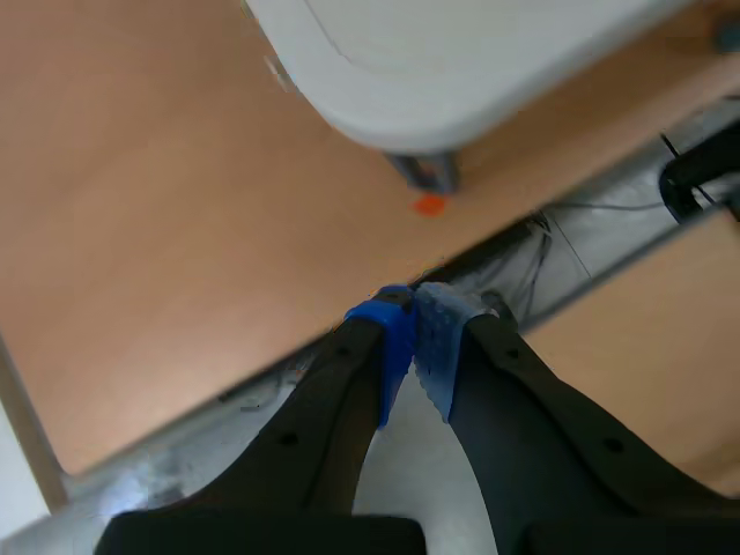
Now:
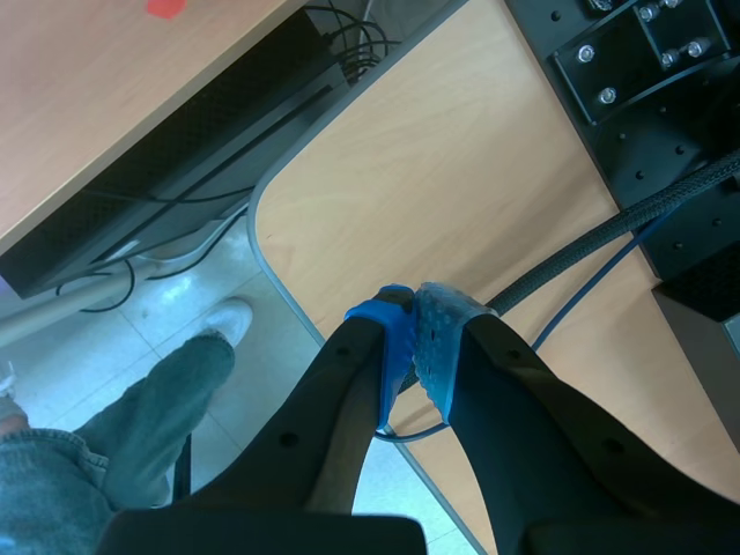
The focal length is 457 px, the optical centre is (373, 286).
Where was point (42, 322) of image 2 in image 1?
[213, 416]
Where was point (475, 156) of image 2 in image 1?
[702, 356]
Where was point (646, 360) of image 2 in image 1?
out of view
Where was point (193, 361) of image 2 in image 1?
hidden
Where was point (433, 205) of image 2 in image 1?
[654, 395]
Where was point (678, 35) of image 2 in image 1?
out of view
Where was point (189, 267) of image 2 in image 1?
hidden
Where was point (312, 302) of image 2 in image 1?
hidden
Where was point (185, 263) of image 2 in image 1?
hidden
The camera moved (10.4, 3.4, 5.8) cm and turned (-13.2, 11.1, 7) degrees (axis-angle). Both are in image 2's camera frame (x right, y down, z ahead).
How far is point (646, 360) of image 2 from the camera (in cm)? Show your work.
In image 1: out of view, so can't triangulate
Depth by eye ≈ 35.1 cm
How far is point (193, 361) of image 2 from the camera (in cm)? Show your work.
In image 1: hidden, so can't triangulate
Depth by eye ≈ 89.7 cm
